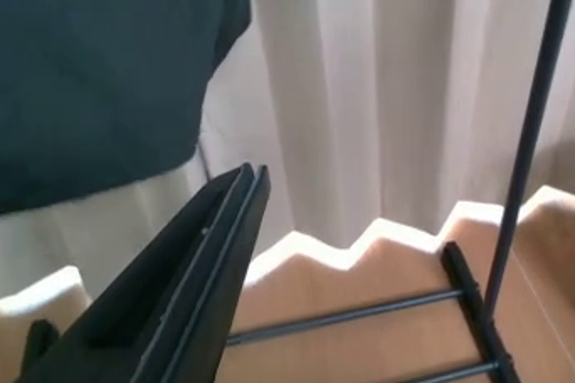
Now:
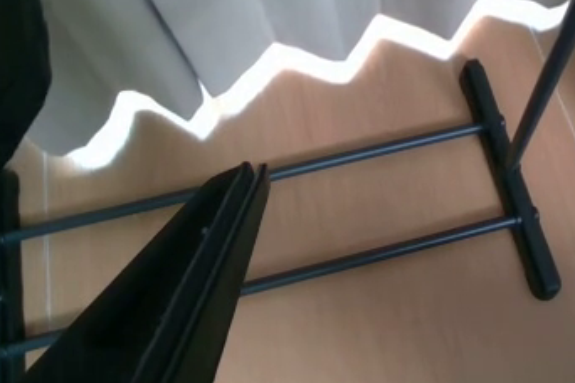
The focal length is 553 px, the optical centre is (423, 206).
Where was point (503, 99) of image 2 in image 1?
[477, 272]
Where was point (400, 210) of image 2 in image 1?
[392, 361]
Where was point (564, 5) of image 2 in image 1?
[519, 204]
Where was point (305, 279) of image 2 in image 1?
out of view
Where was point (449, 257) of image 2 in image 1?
out of view
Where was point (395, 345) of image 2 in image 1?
out of view
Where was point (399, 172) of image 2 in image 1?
[391, 330]
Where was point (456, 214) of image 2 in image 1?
[441, 363]
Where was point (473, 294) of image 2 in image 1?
out of view
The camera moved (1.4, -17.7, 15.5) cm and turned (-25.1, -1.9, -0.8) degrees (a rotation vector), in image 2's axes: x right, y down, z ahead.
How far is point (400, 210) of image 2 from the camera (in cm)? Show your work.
In image 1: (392, 361)
Lens distortion: small
With the camera's turn undone = (392, 361) rotated by (25.1, 1.9, 0.8) degrees = (411, 114)
Disparity in y = 114 - 210 = -96 px
Pixels from centre = 114 - 206 = -92 px
Depth = (focal length * move down - pixels from centre * move ahead) / disparity = (553 * (-17.7) - (-92) * 15.5) / (-96) = (-9788.1 - (-1426)) / (-96) = -8362.1 / (-96) = 87.1 cm
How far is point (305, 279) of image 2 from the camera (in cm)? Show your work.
In image 1: out of view, so can't triangulate
Depth by eye ≈ 82.5 cm
